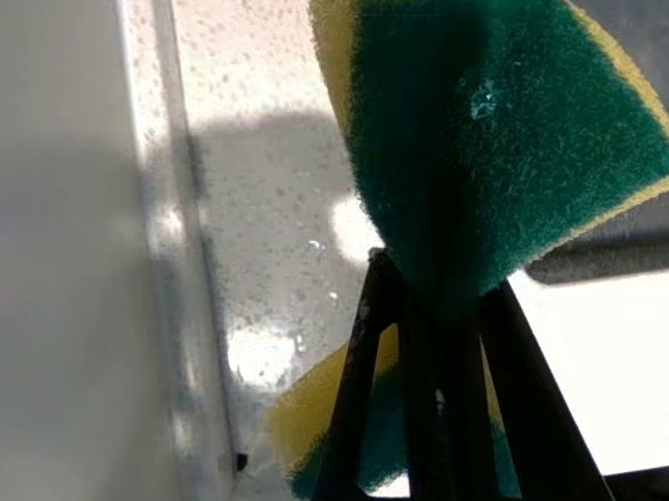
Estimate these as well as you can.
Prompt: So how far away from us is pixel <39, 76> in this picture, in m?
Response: 0.240 m

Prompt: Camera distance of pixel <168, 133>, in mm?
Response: 347 mm

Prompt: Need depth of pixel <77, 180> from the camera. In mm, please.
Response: 261 mm

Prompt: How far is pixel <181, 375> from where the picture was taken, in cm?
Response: 33.9 cm

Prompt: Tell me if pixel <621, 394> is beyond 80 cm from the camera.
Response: No

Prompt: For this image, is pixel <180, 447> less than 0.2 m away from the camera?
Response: No

